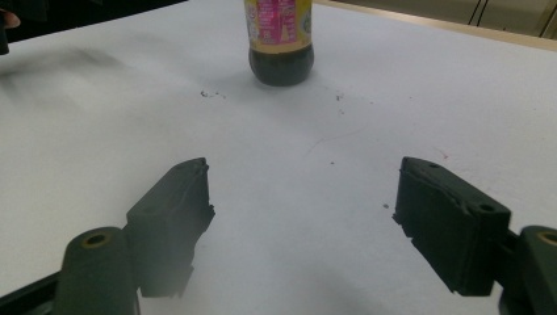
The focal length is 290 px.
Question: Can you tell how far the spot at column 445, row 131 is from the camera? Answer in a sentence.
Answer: I'd say 21.7 cm.

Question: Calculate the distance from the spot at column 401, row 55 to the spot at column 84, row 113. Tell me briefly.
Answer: Looks like 33.6 cm.

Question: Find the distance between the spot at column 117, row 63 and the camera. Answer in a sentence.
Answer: It's 35.7 cm away.

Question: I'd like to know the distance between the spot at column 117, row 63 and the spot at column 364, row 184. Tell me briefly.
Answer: roughly 33.9 cm

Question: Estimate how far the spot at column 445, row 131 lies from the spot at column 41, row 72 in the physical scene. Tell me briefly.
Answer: About 45.2 cm, straight-line.

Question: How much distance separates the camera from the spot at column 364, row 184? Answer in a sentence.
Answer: The depth is 18.3 cm.

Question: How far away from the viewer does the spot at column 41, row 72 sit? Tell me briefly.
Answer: Roughly 35.2 cm.

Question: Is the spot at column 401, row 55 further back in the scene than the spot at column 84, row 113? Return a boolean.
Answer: True

